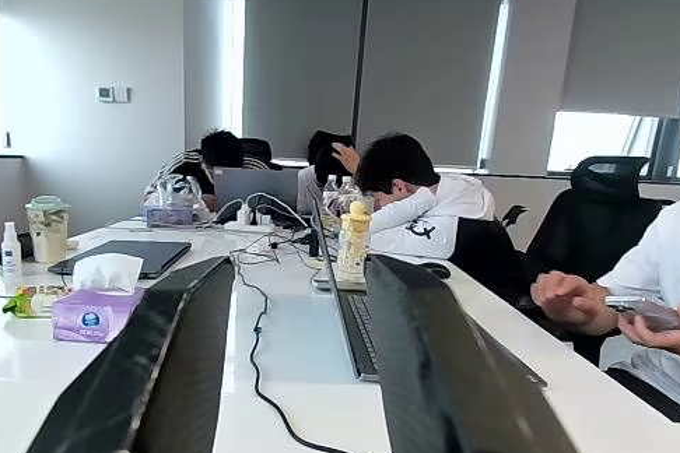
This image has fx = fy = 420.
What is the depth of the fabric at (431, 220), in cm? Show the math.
Physical span ≈ 22.7 cm
Opposite edges: (416, 191), (449, 256)
Span in the image = √((449 - 416)² + (256 - 191)²) = 73 px
Distance from the camera = focal length × physical span / span in the image = 420 × 22.7 / 73 = 130.6 cm
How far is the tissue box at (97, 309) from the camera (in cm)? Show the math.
Physical span ≈ 7.3 cm
Opposite edges: (97, 292), (98, 341)
Span in the image = √((98 - 97)² + (341 - 292)²) = 49 px
Distance from the camera = focal length × physical span / span in the image = 420 × 7.3 / 49 = 62.6 cm
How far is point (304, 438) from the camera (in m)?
0.455
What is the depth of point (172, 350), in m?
0.064
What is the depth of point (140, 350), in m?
0.063
